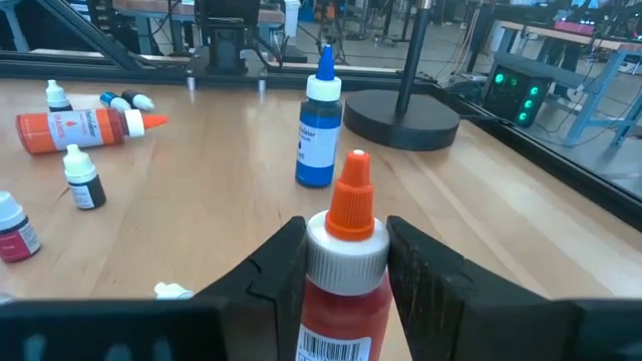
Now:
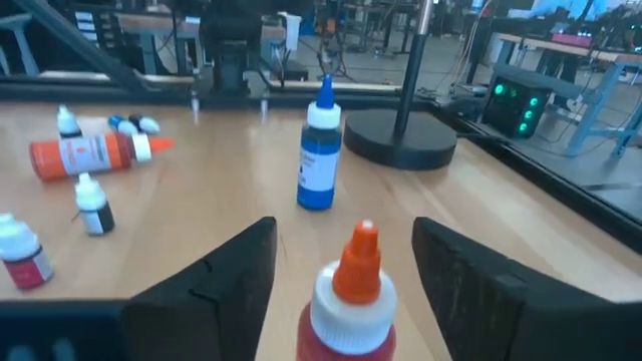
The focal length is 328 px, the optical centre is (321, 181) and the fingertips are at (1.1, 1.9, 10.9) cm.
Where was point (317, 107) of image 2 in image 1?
[317, 79]
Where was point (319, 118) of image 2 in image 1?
[319, 90]
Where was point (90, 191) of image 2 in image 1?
[80, 164]
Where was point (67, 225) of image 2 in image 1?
[55, 197]
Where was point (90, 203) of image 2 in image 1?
[80, 176]
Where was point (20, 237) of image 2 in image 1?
[4, 208]
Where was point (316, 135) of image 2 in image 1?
[315, 108]
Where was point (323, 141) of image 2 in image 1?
[323, 115]
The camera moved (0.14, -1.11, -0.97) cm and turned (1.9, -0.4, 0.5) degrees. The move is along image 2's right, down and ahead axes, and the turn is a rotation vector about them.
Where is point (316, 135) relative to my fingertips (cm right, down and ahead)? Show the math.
In image 1: (315, 108)
Lens distortion: small
With the camera's turn undone = (315, 108) rotated by (-1.9, 0.4, -0.5) degrees = (317, 119)
Parallax in y = 119 − 135 = -16 px
Pixels from centre = 119 − 181 = -62 px
Depth = (focal length × move down − pixels from centre × move ahead) ÷ parallax = (328 × (-1.11) − (-62) × (-0.97)) ÷ (-16) = (-364.08 − 60.14) ÷ (-16) = -424.22 ÷ (-16) = 26.5 cm
Right of the camera = (x − centre x) × depth ÷ focal length = (316 − 321) × 26.5 ÷ 328 = -0.4 cm
Down from the camera = (y − centre y) × depth ÷ focal length = (135 − 181) × 26.5 ÷ 328 = -3.7 cm
From the fingertips = (right, down, depth) − fingertips = (-0.4, -3.7, 26.5) − (1.1, 1.9, 10.9) = (-1.5, -5.6, 15.6) cm
Between the fingers? no
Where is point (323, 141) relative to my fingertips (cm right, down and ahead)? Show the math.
In image 1: (323, 115)
Lens distortion: small
With the camera's turn undone = (323, 115) rotated by (-1.9, 0.4, -0.5) degrees = (325, 126)
Parallax in y = 126 − 141 = -15 px
Pixels from centre = 126 − 181 = -55 px
Depth = (focal length × move down − pixels from centre × move ahead) ÷ parallax = (328 × (-1.11) − (-55) × (-0.97)) ÷ (-15) = (-364.08 − 53.35) ÷ (-15) = -417.43 ÷ (-15) = 27.8 cm
Right of the camera = (x − centre x) × depth ÷ focal length = (323 − 321) × 27.8 ÷ 328 = 0.2 cm
Down from the camera = (y − centre y) × depth ÷ focal length = (141 − 181) × 27.8 ÷ 328 = -3.4 cm
From the fingertips = (right, down, depth) − fingertips = (0.2, -3.4, 27.8) − (1.1, 1.9, 10.9) = (-0.9, -5.3, 16.9) cm
Between the fingers? no
